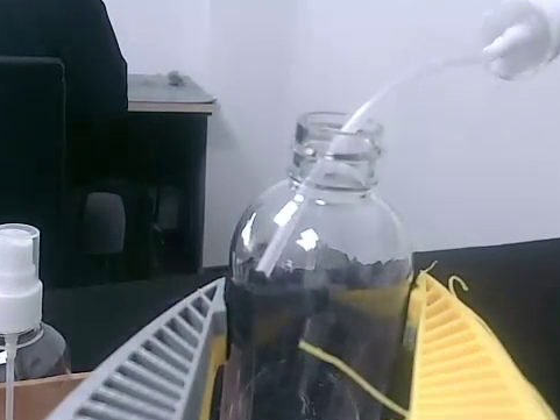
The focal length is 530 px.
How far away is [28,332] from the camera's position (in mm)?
231

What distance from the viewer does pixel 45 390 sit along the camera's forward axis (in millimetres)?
244

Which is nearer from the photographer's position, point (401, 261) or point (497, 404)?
point (497, 404)

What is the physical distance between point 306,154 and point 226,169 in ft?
5.904

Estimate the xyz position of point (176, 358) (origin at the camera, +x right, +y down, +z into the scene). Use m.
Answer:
(-0.019, 0.027, 0.098)

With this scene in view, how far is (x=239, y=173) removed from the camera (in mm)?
1864

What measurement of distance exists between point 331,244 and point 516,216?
0.965 meters

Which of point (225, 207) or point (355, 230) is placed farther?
point (225, 207)

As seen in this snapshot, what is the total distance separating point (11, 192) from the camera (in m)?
0.686

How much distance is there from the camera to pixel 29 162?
68.0 centimetres

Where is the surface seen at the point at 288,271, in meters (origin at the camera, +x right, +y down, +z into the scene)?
(0.002, 0.013, 0.111)

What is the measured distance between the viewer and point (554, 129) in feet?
2.916

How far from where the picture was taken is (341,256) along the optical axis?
110mm

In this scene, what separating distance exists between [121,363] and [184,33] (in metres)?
1.872

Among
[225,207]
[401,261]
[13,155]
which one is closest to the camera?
[401,261]

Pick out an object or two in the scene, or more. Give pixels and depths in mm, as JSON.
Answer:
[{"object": "open bottle", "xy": [314, 271], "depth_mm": 110}]

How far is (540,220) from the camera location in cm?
93.0

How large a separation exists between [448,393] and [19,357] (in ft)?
0.666
